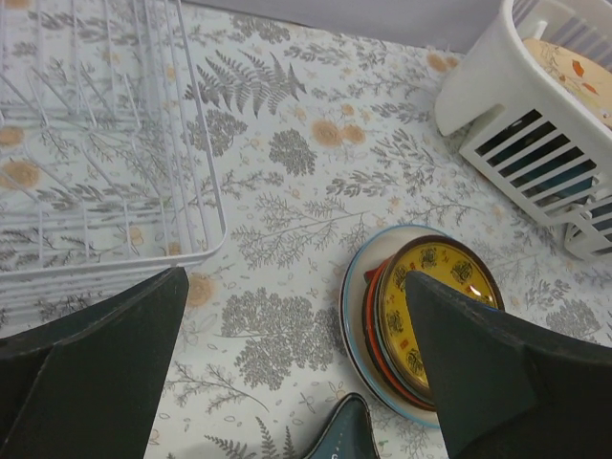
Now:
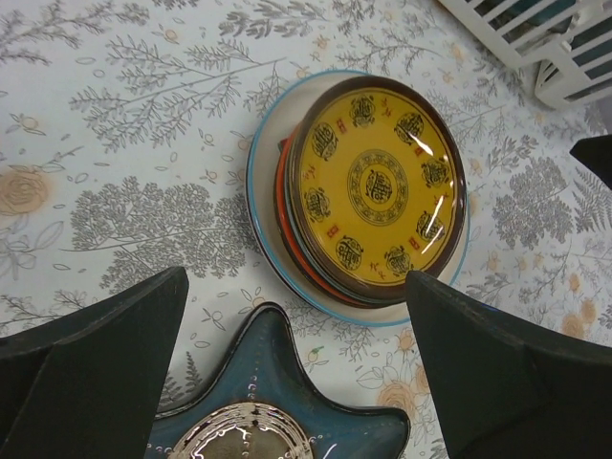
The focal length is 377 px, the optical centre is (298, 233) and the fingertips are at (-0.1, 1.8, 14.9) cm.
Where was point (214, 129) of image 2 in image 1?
[318, 259]
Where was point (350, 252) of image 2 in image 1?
[416, 362]
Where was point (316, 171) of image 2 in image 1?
[395, 298]
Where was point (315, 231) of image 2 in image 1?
[393, 342]
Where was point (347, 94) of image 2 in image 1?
[419, 246]
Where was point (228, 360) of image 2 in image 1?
[321, 438]
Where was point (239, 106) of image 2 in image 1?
[336, 243]
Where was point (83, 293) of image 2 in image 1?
[223, 367]
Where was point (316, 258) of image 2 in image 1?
[394, 362]
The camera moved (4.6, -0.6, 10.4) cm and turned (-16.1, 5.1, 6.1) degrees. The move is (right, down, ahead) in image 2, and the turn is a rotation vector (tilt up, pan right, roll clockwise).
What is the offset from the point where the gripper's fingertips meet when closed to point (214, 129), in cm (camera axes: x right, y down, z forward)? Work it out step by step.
Match in image 1: (318, 259)
Lens distortion: small
Without the rotation = (318, 259) rotated by (16.1, -5.1, -6.1) degrees = (281, 151)
Parallax in x = 281 − 214 = 67 px
Pixels from centre = 281 − 298 = -17 px
Depth = (focal length × move right − pixels from centre × move ahead) ÷ parallax = (377 × 4.6 − (-17) × 10.4) ÷ 67 = (1734.2 − (-176.8)) ÷ 67 = 1911 ÷ 67 = 28.5 cm
Right of the camera = (x − centre x) × depth ÷ focal length = (214 − 298) × 28.5 ÷ 377 = -6.4 cm
Down from the camera = (y − centre y) × depth ÷ focal length = (129 − 233) × 28.5 ÷ 377 = -7.9 cm
Offset = (right, down, depth) − fingertips = (-6.4, -7.9, 28.5) − (-0.1, 1.8, 14.9) = (-6.3, -9.7, 13.6) cm
Is that point where the fingertips would close? no
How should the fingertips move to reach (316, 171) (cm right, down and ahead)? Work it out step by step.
Match in image 1: (395, 298)
Lens distortion: small
Without the rotation = (395, 298) rotated by (16.1, -5.1, -6.1) degrees = (360, 183)
Parallax in x = 360 − 316 = 44 px
Pixels from centre = 360 − 298 = 62 px
Depth = (focal length × move right − pixels from centre × move ahead) ÷ parallax = (377 × 4.6 − 62 × 10.4) ÷ 44 = (1734.2 − 644.8) ÷ 44 = 1089.4 ÷ 44 = 24.8 cm
Right of the camera = (x − centre x) × depth ÷ focal length = (316 − 298) × 24.8 ÷ 377 = 1.2 cm
Down from the camera = (y − centre y) × depth ÷ focal length = (171 − 233) × 24.8 ÷ 377 = -4.1 cm
Offset = (right, down, depth) − fingertips = (1.2, -4.1, 24.8) − (-0.1, 1.8, 14.9) = (1.3, -5.9, 9.9) cm
Is that point where the fingertips would close? no
